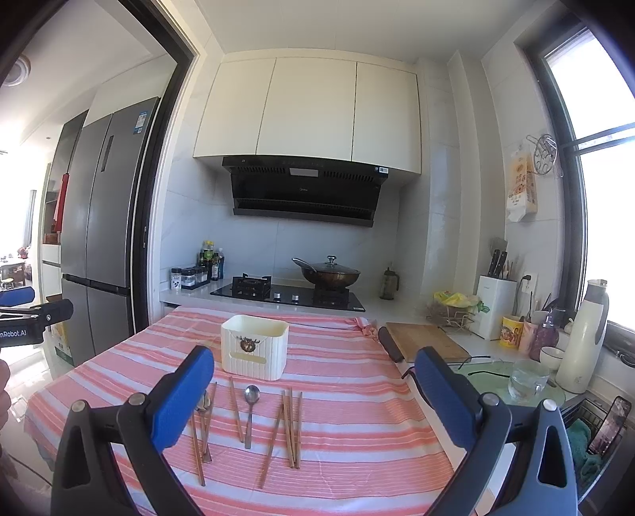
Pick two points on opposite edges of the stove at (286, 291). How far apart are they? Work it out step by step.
Actual size ≈ 69.3 cm
Opposite edges: (231, 284), (359, 301)
Size in the image = √((359 - 231)² + (301 - 284)²) = 129 px
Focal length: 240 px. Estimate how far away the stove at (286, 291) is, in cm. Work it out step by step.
Distance from the camera = focal length · actual size / size in the image = 240 · 69.3 / 129 = 128.9 cm
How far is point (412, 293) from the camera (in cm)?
118.3
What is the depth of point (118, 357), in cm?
49.4
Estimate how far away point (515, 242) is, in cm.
78.8
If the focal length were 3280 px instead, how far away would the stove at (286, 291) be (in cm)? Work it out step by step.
Distance from the camera = focal length · actual size / size in the image = 3280 · 69.3 / 129 = 1762.0 cm
